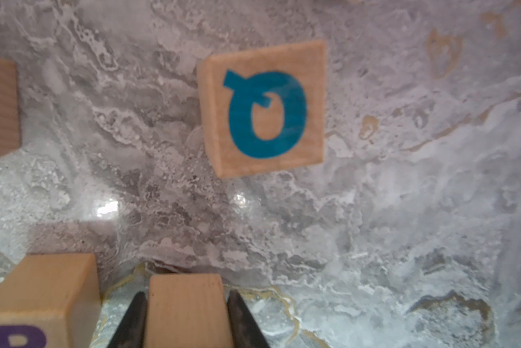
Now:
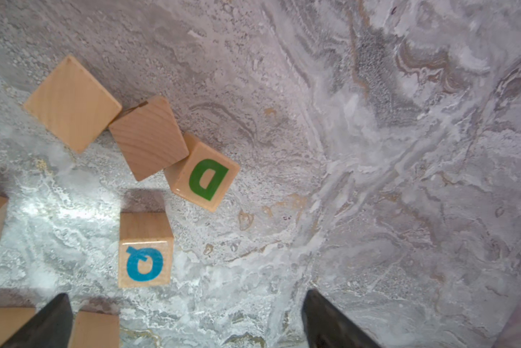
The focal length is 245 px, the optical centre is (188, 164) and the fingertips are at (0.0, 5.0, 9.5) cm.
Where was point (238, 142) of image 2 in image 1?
out of view
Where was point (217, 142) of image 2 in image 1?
out of view
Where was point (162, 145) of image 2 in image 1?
out of view
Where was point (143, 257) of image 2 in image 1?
[263, 96]
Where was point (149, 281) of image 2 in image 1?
[280, 157]
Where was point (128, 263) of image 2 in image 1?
[232, 116]
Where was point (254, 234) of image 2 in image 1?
[464, 84]
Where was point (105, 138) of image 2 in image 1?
out of view
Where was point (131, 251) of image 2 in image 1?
[235, 83]
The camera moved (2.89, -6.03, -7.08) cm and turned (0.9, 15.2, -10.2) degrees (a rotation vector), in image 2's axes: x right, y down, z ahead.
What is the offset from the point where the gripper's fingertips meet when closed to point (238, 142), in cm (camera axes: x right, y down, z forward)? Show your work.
In image 1: out of view, so can't triangulate
Estimated depth ≈ 16.3 cm
Right of the camera = (x - centre x) × depth / focal length = (238 - 188) × 16.3 / 245 = 3.3 cm
Down from the camera = (y - centre y) × depth / focal length = (142 - 164) × 16.3 / 245 = -1.5 cm
Offset = (right, down, depth) - fingertips = (3.3, -1.5, 16.3) - (0.0, 5.0, 9.5) = (3.3, -6.5, 6.8) cm
Would closing now pinch that exact spot? no
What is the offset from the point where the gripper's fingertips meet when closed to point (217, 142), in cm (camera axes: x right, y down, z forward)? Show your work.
In image 1: out of view, so can't triangulate
Estimated depth ≈ 16.0 cm
Right of the camera = (x - centre x) × depth / focal length = (217 - 188) × 16.0 / 245 = 1.9 cm
Down from the camera = (y - centre y) × depth / focal length = (142 - 164) × 16.0 / 245 = -1.4 cm
Offset = (right, down, depth) - fingertips = (1.9, -1.4, 16.0) - (0.0, 5.0, 9.5) = (1.9, -6.4, 6.5) cm
Would closing now pinch that exact spot? no
